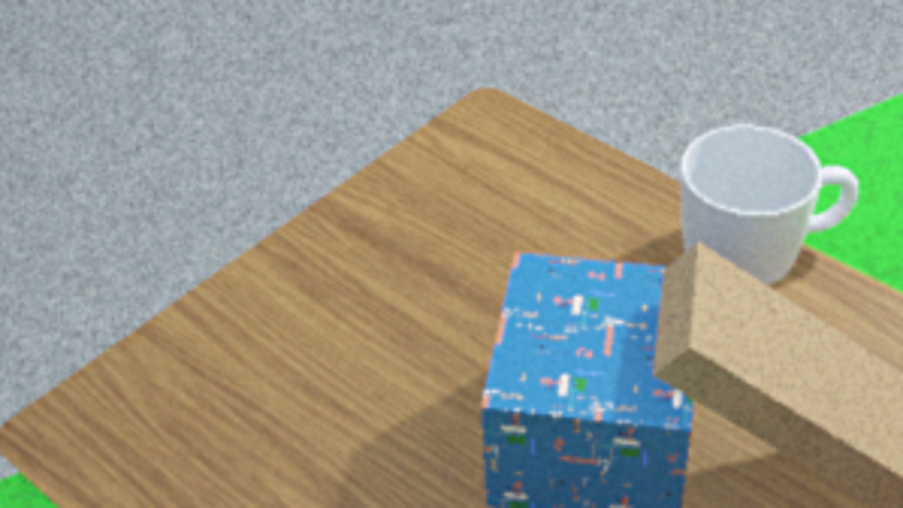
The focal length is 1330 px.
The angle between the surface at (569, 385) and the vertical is 90 degrees.
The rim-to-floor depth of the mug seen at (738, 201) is 62 millimeters.
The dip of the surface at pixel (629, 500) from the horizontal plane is 90 degrees.
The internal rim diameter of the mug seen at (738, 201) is 79 millimeters.
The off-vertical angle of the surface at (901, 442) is 55 degrees.
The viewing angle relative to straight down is 46 degrees.
